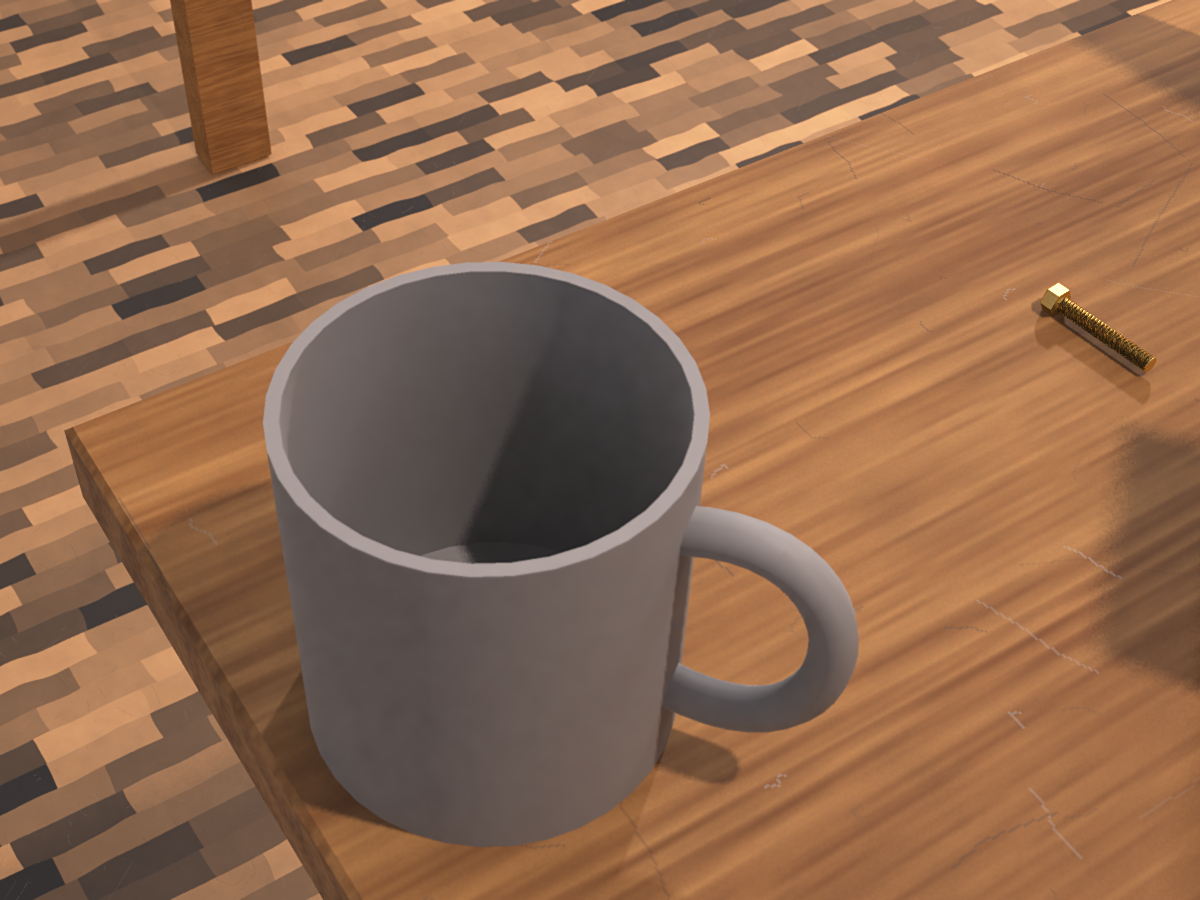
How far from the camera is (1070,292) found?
0.489m

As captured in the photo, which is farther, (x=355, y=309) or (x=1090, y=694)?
(x=1090, y=694)

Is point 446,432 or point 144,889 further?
point 144,889

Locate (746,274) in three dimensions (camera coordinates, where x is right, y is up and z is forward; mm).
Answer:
(43, 52, 490)

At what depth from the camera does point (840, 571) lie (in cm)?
41.3

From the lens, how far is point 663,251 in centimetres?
49.6

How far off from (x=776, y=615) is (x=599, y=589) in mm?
109

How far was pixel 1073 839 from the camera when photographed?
0.362m

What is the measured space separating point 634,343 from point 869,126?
0.754 feet

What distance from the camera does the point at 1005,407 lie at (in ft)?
1.492

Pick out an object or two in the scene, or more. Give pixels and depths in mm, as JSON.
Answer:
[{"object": "bolt", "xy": [1094, 326], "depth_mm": 471}]

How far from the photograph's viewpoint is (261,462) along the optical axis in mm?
431

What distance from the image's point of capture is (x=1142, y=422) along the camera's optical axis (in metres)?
0.453

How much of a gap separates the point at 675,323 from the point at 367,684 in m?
0.183

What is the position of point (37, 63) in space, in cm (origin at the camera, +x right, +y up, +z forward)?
(-65.2, 44.8, 193.4)

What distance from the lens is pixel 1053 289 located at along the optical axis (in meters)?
0.478

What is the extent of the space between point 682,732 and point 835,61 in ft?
5.645

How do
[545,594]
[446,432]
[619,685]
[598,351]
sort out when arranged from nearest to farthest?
[545,594]
[619,685]
[598,351]
[446,432]
